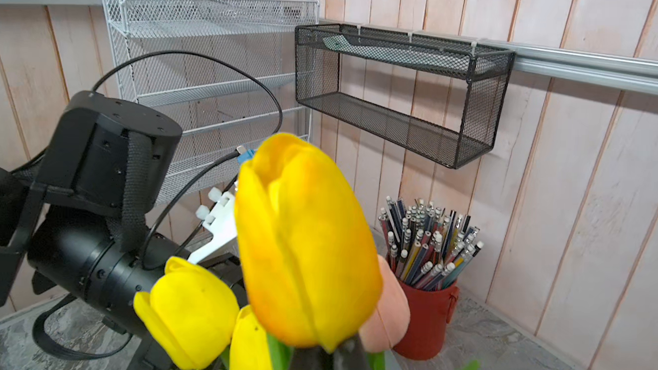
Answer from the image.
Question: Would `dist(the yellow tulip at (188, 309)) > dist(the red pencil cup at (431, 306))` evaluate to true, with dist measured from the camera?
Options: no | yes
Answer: no

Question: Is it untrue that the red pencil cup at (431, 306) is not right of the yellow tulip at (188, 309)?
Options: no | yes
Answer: yes

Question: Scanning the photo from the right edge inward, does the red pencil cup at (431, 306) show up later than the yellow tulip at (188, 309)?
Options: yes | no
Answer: no

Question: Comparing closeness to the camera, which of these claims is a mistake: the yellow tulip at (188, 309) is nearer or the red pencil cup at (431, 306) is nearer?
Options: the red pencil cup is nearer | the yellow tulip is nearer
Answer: the red pencil cup is nearer

